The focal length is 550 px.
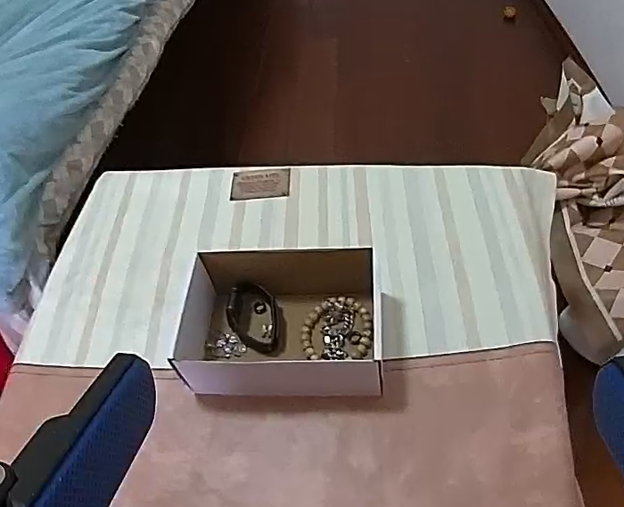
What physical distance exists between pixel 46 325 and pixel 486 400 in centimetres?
47.7

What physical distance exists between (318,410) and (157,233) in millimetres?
302

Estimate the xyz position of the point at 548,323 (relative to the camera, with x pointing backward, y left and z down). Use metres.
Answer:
(-0.504, -0.231, 0.073)

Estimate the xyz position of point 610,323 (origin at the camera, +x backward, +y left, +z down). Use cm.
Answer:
(-78.2, -47.1, 12.0)

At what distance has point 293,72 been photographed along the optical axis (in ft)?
5.401

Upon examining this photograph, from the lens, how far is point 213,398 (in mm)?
505

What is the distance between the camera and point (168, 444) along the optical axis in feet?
1.573

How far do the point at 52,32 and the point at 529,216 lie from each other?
31.45 inches

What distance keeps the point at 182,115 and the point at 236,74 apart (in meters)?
0.239

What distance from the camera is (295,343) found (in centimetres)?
53.1

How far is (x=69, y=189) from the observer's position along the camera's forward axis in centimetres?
78.4

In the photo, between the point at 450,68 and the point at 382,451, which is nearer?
the point at 382,451

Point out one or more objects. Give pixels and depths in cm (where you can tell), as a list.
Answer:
- wooden bead bracelet [340, 328]
- open cardboard box [280, 377]: 46.4 cm
- black band [249, 313]

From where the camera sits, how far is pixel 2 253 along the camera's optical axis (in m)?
0.609

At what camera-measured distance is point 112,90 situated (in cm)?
89.2

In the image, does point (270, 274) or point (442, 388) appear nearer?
point (442, 388)

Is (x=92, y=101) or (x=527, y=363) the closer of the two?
(x=527, y=363)

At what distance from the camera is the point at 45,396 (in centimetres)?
52.2
